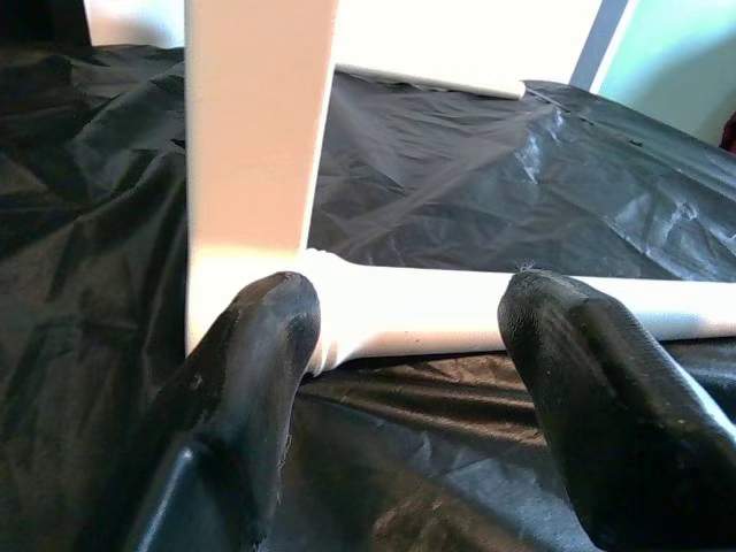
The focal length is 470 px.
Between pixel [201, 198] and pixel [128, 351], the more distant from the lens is pixel [128, 351].
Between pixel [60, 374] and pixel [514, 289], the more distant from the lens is pixel [60, 374].
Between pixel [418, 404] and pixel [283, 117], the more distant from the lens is pixel [418, 404].
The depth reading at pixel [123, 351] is 179 mm.
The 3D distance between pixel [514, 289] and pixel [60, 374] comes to 160 mm.
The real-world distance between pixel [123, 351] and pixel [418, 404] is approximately 116 mm.
